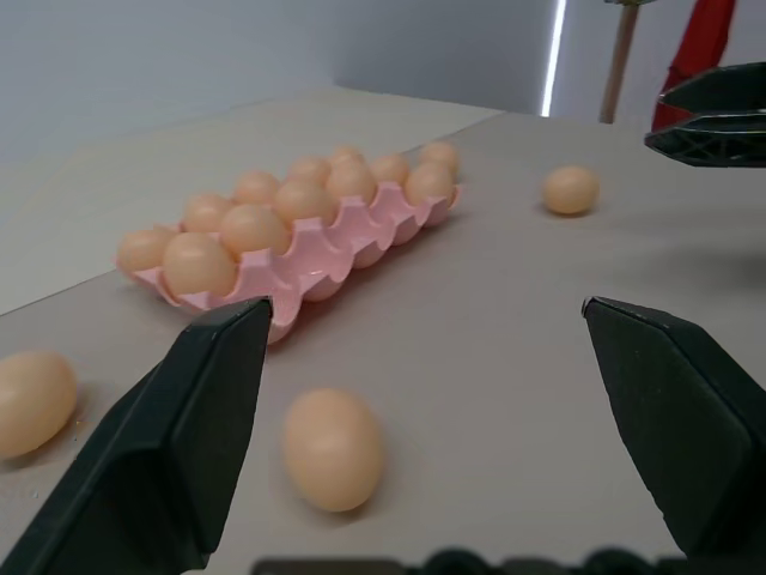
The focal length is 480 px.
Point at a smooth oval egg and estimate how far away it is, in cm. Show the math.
Position in the image: (198, 266)
Opposite edges: (163, 263), (236, 265)
Apparent span = sqrt((236 - 163)^2 + (265 - 263)^2) = 73 px
True span: about 3.9 cm
Distance = focal length * true span / apparent span = 480 * 3.9 / 73 = 25.6 cm
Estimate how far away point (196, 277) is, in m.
0.260
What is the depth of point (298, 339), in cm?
26.5
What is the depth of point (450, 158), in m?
0.448
